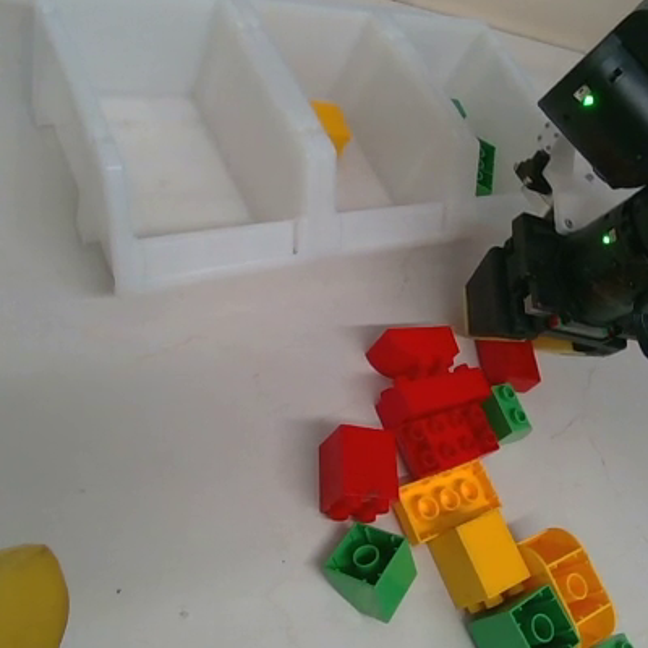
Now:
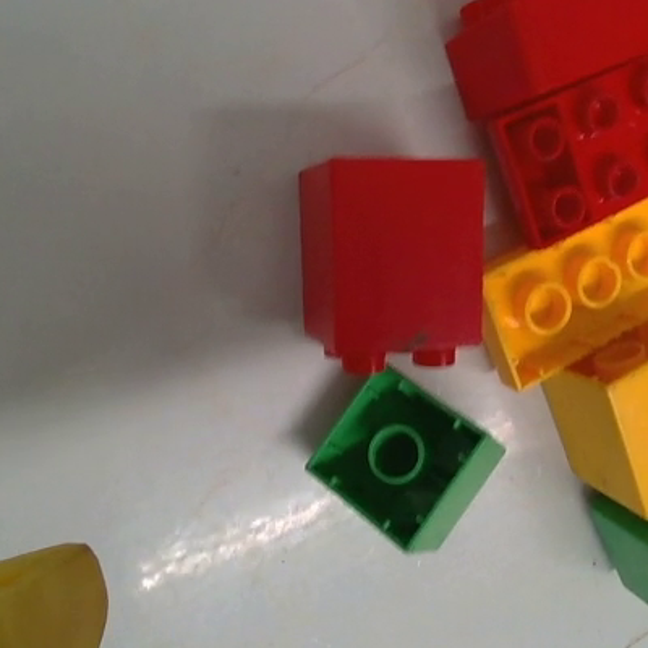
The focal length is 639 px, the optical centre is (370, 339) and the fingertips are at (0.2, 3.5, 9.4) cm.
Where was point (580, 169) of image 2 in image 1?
[433, 446]
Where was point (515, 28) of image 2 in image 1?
[401, 392]
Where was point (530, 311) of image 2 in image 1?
[421, 509]
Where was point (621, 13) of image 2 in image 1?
[438, 390]
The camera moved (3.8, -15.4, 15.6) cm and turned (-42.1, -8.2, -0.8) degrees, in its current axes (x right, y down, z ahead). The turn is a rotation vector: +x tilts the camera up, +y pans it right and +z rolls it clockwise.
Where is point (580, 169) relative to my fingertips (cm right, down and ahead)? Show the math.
In image 1: (433, 446)
Lens distortion: small
Without the rotation = (433, 446) rotated by (42.1, 8.2, 0.8) degrees = (553, -73)
Parallax in y = -73 - 169 = -242 px
Pixels from centre = -73 - 339 = -412 px
Depth = (focal length · move down - pixels from centre · move ahead) / parallax = (639 · (-15.4) - (-412) · 15.6) / (-242) = (-9840.6 - (-6427.2)) / (-242) = -3413.4 / (-242) = 14.1 cm
Right of the camera = (x - centre x) · depth / focal length = (580 - 370) · 14.1 / 639 = 4.6 cm
Down from the camera = (y - centre y) · depth / focal length = (169 - 339) · 14.1 / 639 = -3.8 cm
From the fingertips = (right, down, depth) - fingertips = (4.6, -3.8, 14.1) - (0.2, 3.5, 9.4) = (4.4, -7.3, 4.7) cm
Between the fingers? no
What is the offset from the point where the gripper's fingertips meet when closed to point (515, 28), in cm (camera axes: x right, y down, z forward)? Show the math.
In image 1: (401, 392)
Lens distortion: small
Without the rotation = (401, 392) rotated by (42.1, 8.2, 0.8) degrees = (522, -153)
Parallax in y = -153 - 28 = -181 px
Pixels from centre = -153 - 339 = -492 px
Depth = (focal length · move down - pixels from centre · move ahead) / parallax = (639 · (-15.4) - (-492) · 15.6) / (-181) = (-9840.6 - (-7675.2)) / (-181) = -2165.4 / (-181) = 12.0 cm
Right of the camera = (x - centre x) · depth / focal length = (515 - 370) · 12.0 / 639 = 2.7 cm
Down from the camera = (y - centre y) · depth / focal length = (28 - 339) · 12.0 / 639 = -5.8 cm
From the fingertips = (right, down, depth) - fingertips = (2.7, -5.8, 12.0) - (0.2, 3.5, 9.4) = (2.5, -9.3, 2.6) cm
Between the fingers? no
